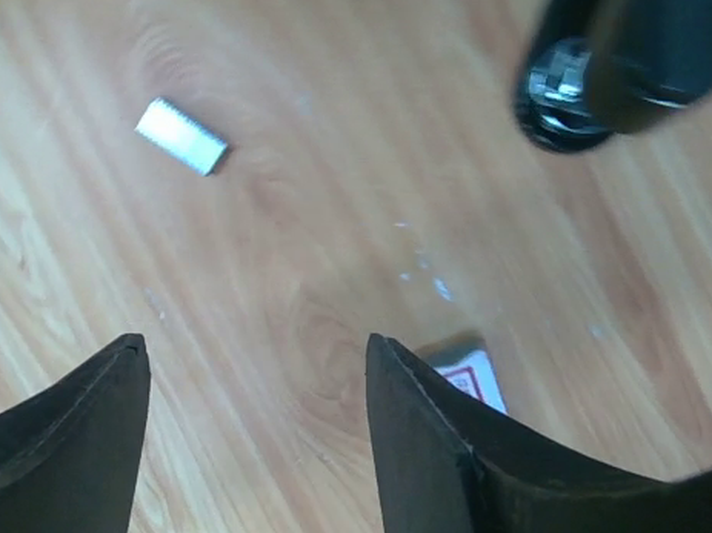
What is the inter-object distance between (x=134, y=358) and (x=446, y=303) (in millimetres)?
135

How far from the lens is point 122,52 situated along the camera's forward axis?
21.7 cm

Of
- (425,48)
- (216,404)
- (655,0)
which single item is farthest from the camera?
(216,404)

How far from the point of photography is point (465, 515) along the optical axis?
74 mm

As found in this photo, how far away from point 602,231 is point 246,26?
13.6 centimetres

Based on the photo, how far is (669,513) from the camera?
1.75 inches

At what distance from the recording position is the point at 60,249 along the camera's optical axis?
9.03 inches

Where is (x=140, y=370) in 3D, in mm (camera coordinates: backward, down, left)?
(-129, 21, 44)

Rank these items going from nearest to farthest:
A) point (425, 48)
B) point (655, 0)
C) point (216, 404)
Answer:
point (655, 0), point (425, 48), point (216, 404)

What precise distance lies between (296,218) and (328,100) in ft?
0.135

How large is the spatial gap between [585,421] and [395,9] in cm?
15.6

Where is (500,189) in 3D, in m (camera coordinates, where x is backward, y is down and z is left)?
(-0.229, -0.025, -0.047)

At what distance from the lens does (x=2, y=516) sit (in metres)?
0.060

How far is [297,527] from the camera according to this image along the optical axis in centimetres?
25.2

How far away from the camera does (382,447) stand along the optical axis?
0.121m

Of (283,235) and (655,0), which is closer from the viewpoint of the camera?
(655,0)

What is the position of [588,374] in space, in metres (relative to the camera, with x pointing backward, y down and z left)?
(-0.242, 0.037, -0.079)

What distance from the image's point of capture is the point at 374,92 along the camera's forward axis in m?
0.222

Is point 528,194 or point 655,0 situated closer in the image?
point 655,0

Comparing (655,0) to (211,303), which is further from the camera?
(211,303)

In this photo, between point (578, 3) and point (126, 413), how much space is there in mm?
183

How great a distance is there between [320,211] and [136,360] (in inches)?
4.52

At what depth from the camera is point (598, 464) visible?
0.080 m
